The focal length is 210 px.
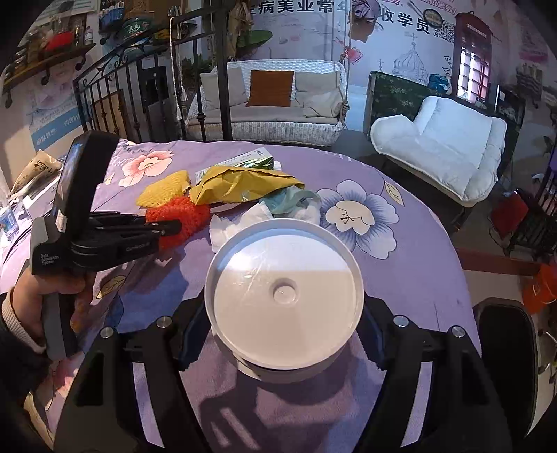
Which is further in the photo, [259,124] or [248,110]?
[248,110]

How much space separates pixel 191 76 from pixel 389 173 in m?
2.255

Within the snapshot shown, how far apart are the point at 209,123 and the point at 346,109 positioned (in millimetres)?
905

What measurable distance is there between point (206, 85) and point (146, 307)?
183.0 cm

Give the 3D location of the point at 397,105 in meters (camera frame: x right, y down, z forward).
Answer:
(1.093, -1.138, 1.585)

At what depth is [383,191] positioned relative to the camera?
31.8 centimetres

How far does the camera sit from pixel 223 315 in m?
0.073

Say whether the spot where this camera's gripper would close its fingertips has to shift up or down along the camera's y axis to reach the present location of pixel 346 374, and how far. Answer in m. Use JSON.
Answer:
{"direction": "down", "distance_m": 0.089}

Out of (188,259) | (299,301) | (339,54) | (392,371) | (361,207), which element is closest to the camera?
(392,371)

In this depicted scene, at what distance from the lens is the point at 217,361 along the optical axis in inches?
6.03

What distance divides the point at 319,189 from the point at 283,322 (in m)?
0.279

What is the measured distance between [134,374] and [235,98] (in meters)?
1.895

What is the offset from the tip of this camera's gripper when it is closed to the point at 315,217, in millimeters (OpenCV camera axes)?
(38, -46, 124)

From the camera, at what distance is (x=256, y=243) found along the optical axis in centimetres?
9.1

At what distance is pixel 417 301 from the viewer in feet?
0.616

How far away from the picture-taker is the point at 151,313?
7.23 inches

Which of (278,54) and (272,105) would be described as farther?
(278,54)

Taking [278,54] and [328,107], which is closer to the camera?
[328,107]

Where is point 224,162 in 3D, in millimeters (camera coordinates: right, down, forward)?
(-93, -101, 324)

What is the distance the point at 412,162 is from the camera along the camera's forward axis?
3.080ft

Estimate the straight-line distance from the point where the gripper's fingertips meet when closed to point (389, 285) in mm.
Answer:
145

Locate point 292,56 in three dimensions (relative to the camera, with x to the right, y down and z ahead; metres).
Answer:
(0.114, -1.902, 1.853)

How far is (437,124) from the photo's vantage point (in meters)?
1.213

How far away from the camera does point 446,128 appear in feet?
3.813

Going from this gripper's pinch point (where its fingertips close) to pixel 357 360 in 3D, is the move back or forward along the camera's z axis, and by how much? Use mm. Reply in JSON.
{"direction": "forward", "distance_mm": 23}

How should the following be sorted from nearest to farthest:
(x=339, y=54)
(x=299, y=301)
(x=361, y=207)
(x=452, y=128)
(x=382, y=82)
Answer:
1. (x=299, y=301)
2. (x=361, y=207)
3. (x=452, y=128)
4. (x=382, y=82)
5. (x=339, y=54)

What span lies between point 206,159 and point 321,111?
107.4 cm
